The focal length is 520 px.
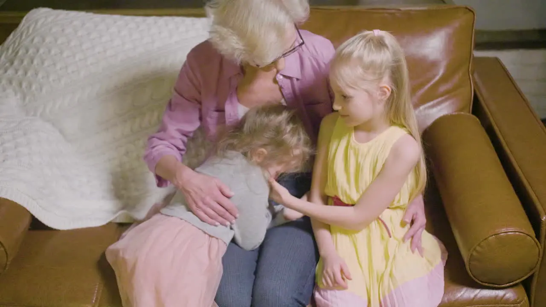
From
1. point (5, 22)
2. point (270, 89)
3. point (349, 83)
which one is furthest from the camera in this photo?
point (5, 22)

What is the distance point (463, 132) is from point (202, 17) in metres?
1.00

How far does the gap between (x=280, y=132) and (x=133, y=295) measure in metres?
0.53

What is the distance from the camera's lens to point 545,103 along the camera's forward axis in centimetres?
250

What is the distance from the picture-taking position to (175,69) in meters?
1.67

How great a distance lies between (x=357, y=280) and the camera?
1271 millimetres

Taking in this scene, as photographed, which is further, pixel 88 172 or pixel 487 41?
pixel 487 41

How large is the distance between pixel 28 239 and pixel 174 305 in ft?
1.78

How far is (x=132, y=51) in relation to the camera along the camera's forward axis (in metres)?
1.68

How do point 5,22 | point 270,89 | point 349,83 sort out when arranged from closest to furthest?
point 349,83
point 270,89
point 5,22

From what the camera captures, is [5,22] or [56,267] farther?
[5,22]

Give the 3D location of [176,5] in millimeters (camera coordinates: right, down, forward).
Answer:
(-429, -656, 2303)

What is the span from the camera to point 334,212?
4.27 ft

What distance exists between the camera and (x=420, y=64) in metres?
1.60

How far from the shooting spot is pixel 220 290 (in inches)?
50.4

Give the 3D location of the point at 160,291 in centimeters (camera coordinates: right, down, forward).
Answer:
(-26, 32, 120)

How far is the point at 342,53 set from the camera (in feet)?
3.94

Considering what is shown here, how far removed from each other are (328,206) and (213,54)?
523mm

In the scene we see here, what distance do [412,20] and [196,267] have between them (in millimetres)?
999

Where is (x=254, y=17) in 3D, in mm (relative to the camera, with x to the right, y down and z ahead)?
(-42, -317, 1208)

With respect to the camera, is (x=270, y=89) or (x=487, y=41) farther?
(x=487, y=41)

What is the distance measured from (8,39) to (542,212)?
5.59ft

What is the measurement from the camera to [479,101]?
1.64 metres
